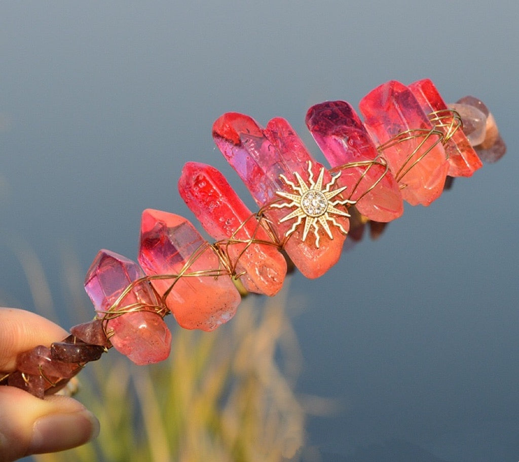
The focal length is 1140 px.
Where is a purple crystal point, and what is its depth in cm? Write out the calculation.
Position in the image: (186, 271)
Edges: (146, 210), (220, 324)
Span in the image = √((220 - 146)² + (324 - 210)²) = 136 px
Actual span ≈ 3.2 cm
Depth = focal length × actual span / span in the image = 1140 × 3.2 / 136 = 26.8 cm
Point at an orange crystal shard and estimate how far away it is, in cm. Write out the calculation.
Position in the image: (268, 180)
Edges: (234, 112), (329, 267)
Span in the image = √((329 - 234)² + (267 - 112)²) = 182 px
Actual span ≈ 4.4 cm
Depth = focal length × actual span / span in the image = 1140 × 4.4 / 182 = 27.6 cm
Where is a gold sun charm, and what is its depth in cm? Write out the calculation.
Position in the image: (313, 204)
Edges: (283, 175), (344, 233)
Span in the image = √((344 - 283)² + (233 - 175)²) = 84 px
Actual span ≈ 2.0 cm
Depth = focal length × actual span / span in the image = 1140 × 2.0 / 84 = 27.1 cm
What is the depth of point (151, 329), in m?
0.26
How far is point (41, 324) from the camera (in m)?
0.29
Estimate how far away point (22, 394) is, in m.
0.27
